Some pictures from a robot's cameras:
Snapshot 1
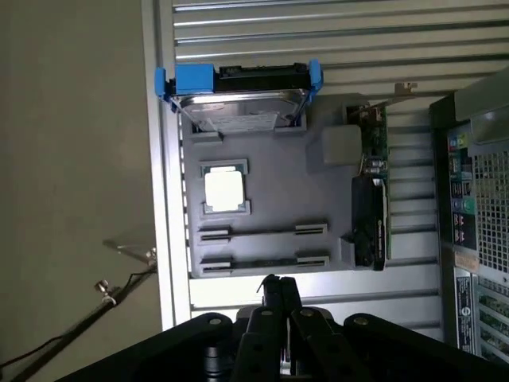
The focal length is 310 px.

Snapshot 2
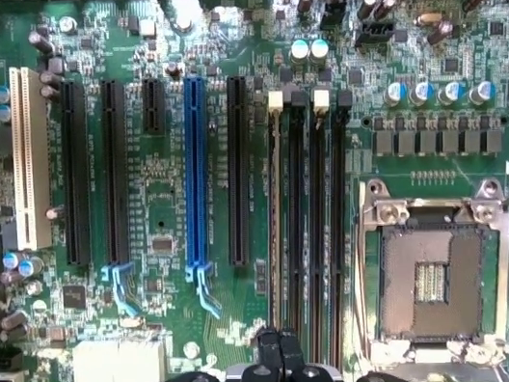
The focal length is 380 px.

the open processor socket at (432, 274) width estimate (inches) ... 3
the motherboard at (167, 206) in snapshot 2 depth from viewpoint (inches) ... 8
